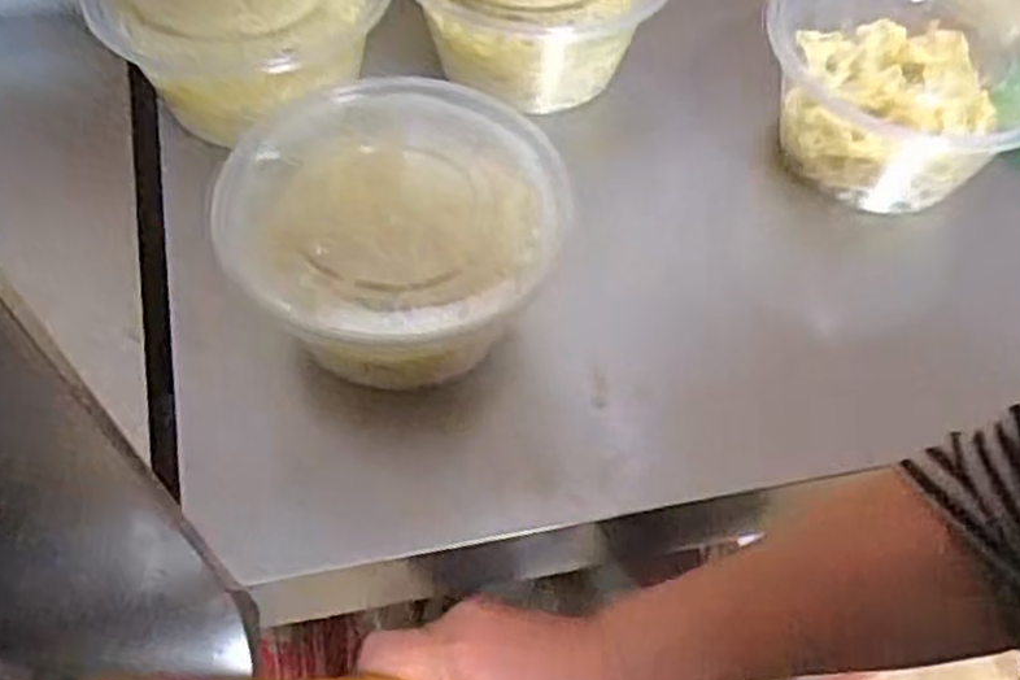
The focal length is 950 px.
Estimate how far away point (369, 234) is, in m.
0.444
